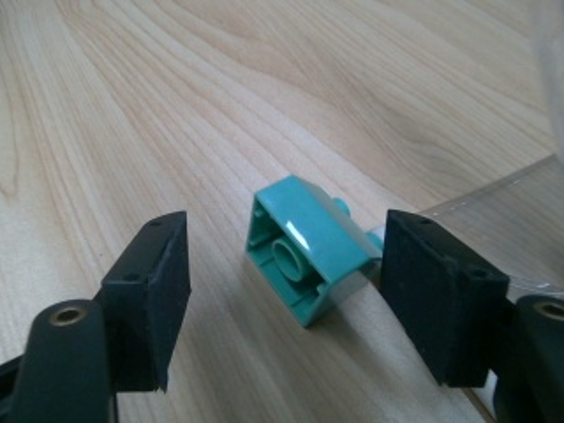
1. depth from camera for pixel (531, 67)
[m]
0.222
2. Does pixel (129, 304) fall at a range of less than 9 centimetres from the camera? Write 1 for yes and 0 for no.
1
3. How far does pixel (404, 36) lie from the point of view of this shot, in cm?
22.2
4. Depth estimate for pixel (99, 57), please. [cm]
17.2
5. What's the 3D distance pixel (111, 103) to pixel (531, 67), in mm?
222
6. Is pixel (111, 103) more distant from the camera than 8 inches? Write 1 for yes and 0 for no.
0
